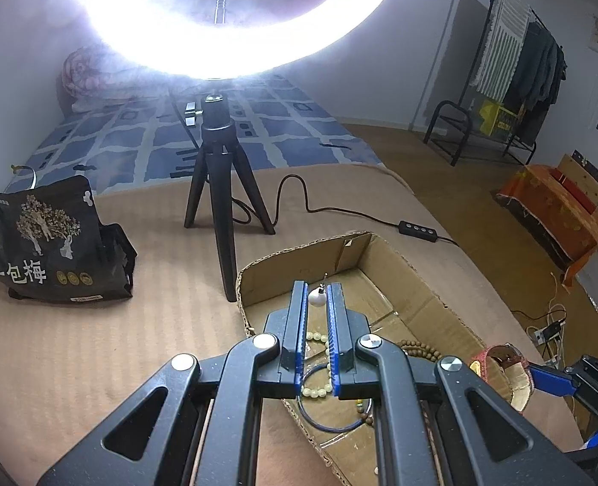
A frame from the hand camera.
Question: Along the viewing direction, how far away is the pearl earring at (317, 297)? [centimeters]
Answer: roughly 12.1 centimeters

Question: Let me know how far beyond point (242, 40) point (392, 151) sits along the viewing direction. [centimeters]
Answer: roughly 131.8 centimeters

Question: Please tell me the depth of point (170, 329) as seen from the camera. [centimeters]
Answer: roughly 24.0 centimeters

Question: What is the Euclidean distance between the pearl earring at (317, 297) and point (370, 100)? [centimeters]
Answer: roughly 183.7 centimeters

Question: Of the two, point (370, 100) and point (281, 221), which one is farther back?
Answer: point (370, 100)

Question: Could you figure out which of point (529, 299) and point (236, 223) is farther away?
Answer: point (529, 299)

